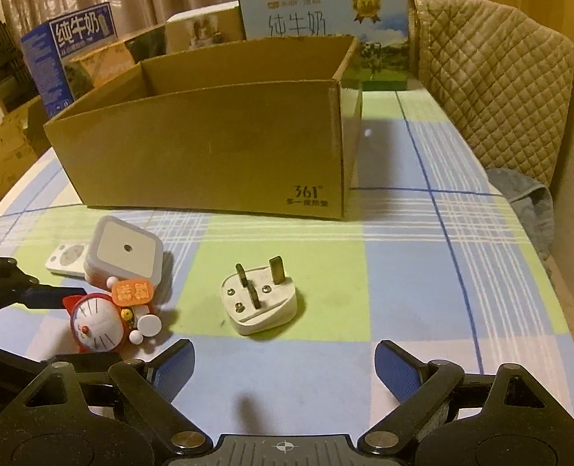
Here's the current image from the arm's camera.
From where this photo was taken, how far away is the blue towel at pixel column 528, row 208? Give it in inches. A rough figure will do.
23 inches.
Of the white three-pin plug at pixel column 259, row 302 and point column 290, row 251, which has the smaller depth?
The white three-pin plug at pixel column 259, row 302.
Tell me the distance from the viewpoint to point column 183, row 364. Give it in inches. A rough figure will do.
4 inches.
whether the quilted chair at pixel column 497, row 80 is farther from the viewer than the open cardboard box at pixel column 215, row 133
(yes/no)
Yes.
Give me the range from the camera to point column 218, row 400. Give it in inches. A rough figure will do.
7 inches.
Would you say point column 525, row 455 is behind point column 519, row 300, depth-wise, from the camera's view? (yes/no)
No.
